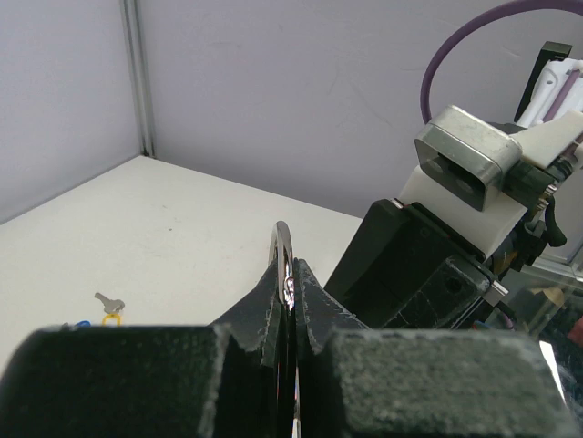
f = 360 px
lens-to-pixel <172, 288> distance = 540 millimeters
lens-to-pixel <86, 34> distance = 699 millimeters
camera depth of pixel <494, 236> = 180 millimeters
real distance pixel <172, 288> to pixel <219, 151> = 431 millimeters
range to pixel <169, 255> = 600 millimeters
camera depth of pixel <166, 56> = 796 millimeters
